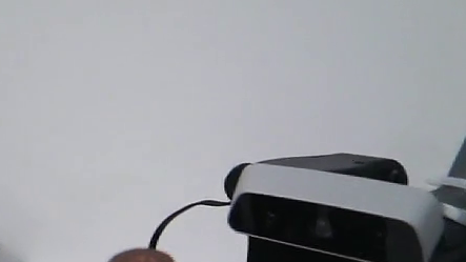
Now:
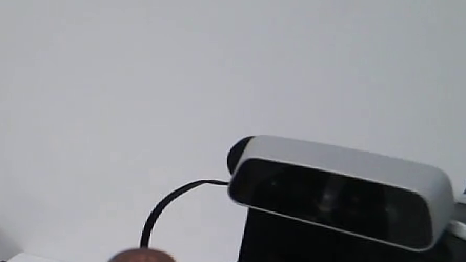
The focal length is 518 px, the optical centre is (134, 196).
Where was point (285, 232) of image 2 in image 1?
moved
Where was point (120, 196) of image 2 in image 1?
[111, 200]
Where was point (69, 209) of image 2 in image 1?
[65, 219]
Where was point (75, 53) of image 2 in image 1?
[49, 68]
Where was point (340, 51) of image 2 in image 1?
[302, 35]
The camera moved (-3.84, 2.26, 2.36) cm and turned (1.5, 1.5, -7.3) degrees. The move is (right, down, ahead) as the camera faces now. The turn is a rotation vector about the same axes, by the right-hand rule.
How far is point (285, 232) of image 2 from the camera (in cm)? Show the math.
Match in image 1: it moved, so can't triangulate
Estimated depth ≈ 21.0 cm
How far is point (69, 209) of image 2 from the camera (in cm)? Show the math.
Match in image 1: (65, 219)
Lens distortion: small
Corrected for the turn = (65, 219) rotated by (-1.5, -1.5, 7.3) degrees = (48, 223)
Shift in x = 48 − 69 = -21 px
Pixels from centre = 48 − 134 = -86 px
Depth = (focal length × move right − pixels from centre × move ahead) ÷ shift = (518 × (-3.84) − (-86) × 2.36) ÷ (-21) = (-1989.12 − (-202.96)) ÷ (-21) = -1786.16 ÷ (-21) = 85.1 cm
